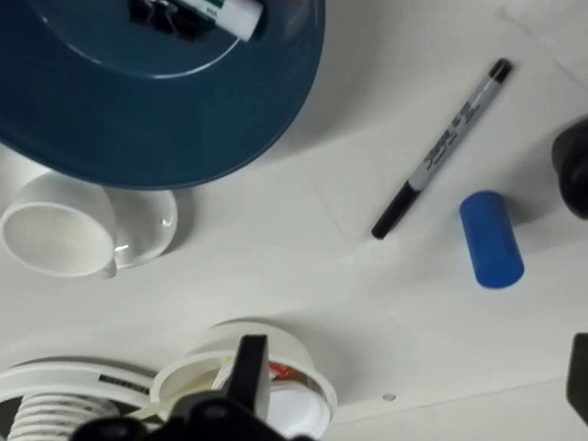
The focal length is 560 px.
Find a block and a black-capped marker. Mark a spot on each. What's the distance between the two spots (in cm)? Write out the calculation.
Block: pixel (492, 240), depth ≈ 34.7 cm
Black-capped marker: pixel (443, 148), depth ≈ 33.6 cm
Offset across the image ≈ 6.3 cm
Depth offset = 34.7 − 33.6 = 1.1 cm
Total distance = √(offset across the image² + depth offset²) = √(6.3² + 1.1²) = 6.4 cm
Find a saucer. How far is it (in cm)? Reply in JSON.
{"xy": [143, 223], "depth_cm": 37.1}
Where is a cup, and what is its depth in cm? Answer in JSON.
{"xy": [70, 193], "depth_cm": 31.2}
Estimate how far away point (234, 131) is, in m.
0.28
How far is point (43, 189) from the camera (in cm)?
30.9
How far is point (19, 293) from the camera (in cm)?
45.1
